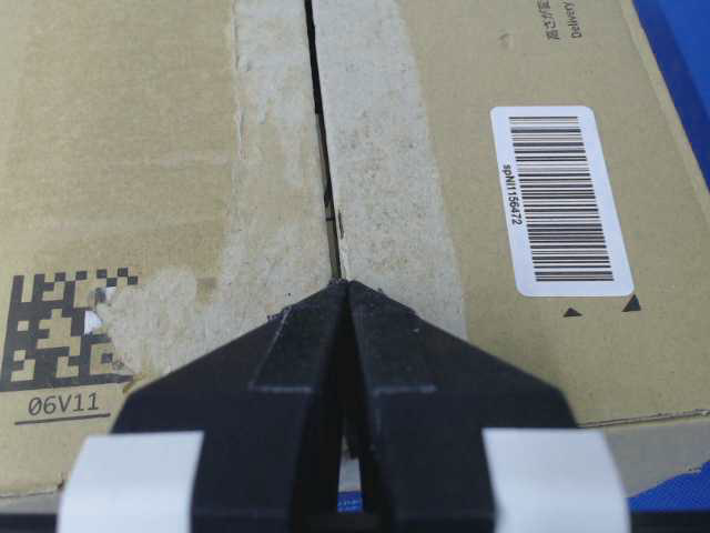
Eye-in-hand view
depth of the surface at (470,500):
0.077 m
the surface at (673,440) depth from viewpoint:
0.167 m
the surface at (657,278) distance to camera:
0.173 m
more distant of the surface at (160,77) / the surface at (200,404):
the surface at (160,77)
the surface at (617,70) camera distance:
0.201 m
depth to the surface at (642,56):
0.204 m
